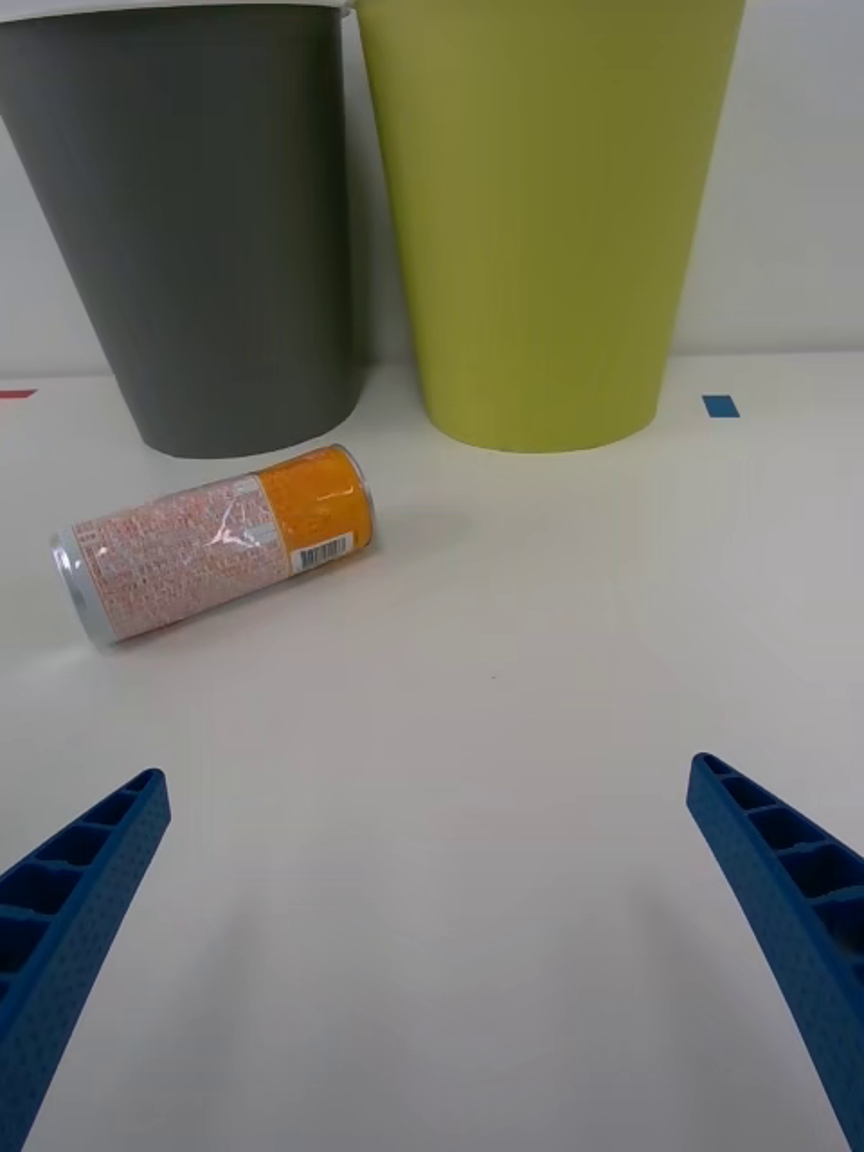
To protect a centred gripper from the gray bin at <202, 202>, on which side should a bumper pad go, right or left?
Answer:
left
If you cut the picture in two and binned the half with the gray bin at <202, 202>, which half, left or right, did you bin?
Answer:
left
